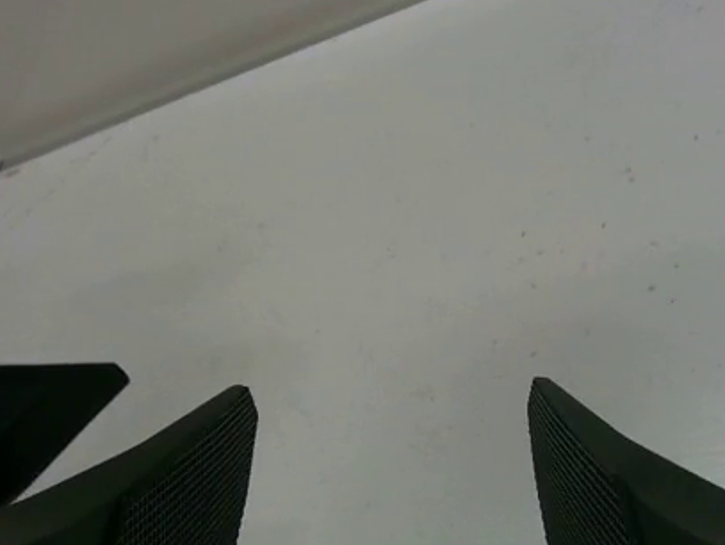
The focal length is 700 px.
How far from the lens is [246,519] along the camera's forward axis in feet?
1.524

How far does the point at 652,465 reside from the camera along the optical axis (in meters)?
0.093

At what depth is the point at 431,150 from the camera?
539 mm

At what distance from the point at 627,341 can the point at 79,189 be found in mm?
613

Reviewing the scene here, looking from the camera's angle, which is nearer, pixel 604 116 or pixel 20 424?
pixel 20 424

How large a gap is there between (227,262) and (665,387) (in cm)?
36.7

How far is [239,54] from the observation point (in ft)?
2.421

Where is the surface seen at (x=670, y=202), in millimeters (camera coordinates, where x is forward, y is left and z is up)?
(417, -188, 43)

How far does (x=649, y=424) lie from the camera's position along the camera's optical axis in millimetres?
361

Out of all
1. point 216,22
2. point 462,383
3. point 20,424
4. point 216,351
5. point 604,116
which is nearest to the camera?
point 20,424

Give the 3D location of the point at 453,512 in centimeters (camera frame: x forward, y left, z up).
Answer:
(39.4, -5.2, -13.8)

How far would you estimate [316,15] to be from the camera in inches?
27.05

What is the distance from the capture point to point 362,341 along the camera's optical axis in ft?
1.594

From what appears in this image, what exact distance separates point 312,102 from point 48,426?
0.416 metres

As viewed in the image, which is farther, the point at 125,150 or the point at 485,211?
the point at 125,150

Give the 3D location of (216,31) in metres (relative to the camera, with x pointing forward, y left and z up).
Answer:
(0.722, 0.145, 0.240)

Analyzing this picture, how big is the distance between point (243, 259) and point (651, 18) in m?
0.361

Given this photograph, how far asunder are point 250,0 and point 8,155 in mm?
439

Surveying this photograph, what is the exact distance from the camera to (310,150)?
0.612 meters

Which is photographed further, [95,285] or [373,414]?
[95,285]

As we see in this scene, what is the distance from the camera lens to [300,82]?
66.7cm

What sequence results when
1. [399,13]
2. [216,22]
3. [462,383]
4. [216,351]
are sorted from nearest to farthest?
[462,383] → [216,351] → [399,13] → [216,22]

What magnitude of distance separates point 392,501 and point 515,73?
32.8cm
